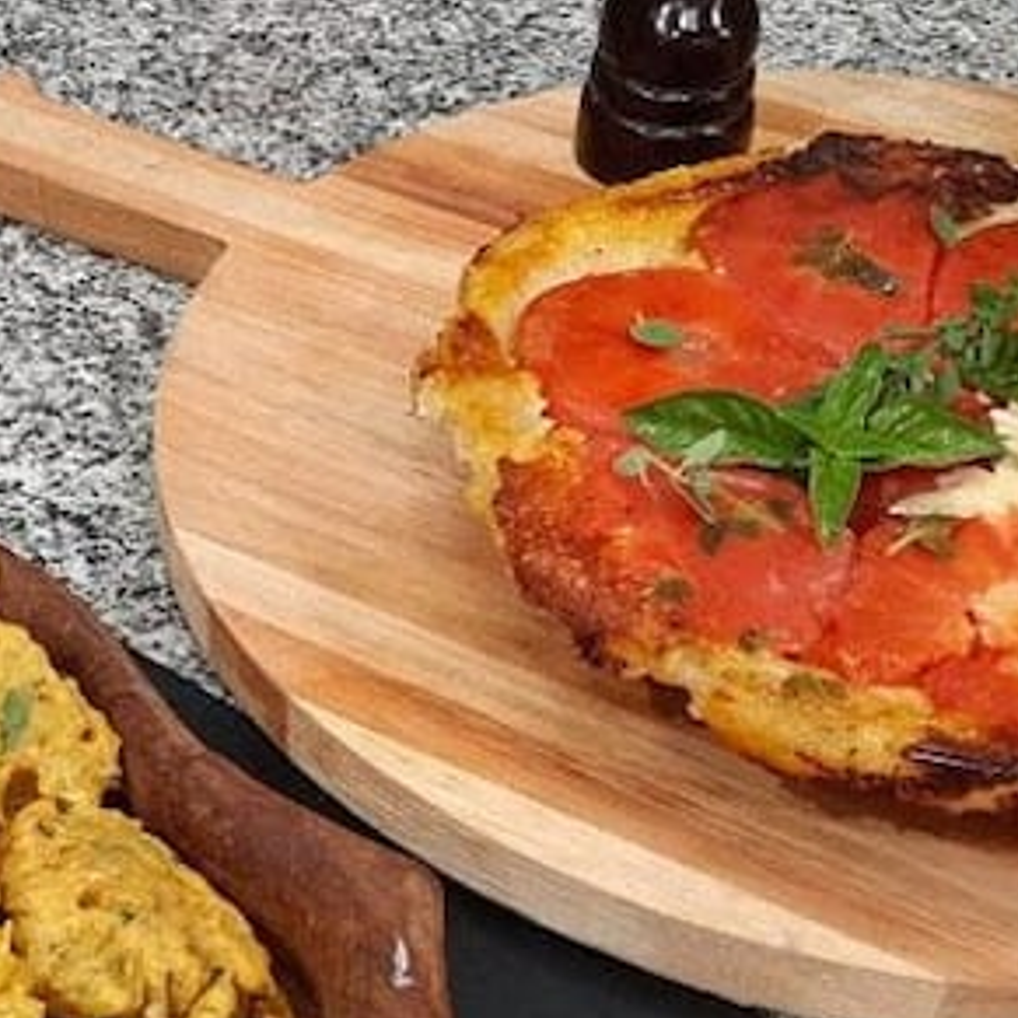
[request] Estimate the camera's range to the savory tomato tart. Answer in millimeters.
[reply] 970 millimeters
